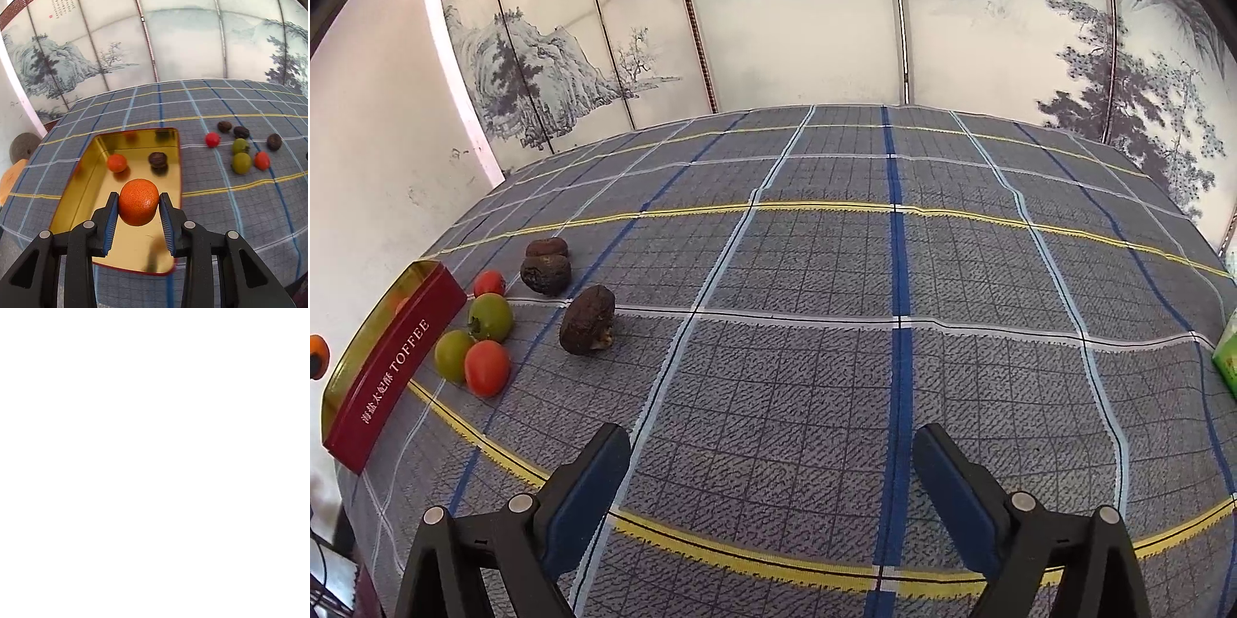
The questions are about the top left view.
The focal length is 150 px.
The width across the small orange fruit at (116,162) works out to 3.8 centimetres.
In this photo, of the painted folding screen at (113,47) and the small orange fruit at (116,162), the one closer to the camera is the small orange fruit.
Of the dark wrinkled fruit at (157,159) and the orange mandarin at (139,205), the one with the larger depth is the dark wrinkled fruit.
